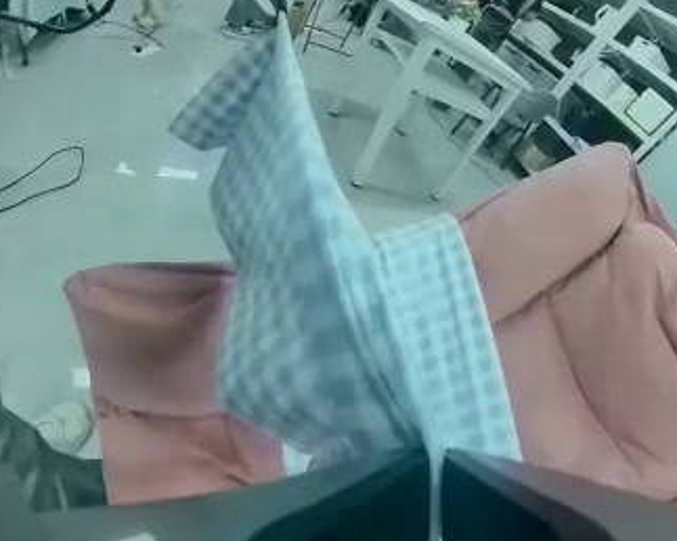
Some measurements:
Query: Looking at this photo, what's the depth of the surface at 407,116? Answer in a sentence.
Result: That's 2.41m.
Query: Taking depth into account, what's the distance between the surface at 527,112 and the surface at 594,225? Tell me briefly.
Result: Somewhere around 2.34m.
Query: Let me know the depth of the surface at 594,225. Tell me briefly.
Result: Roughly 0.32m.
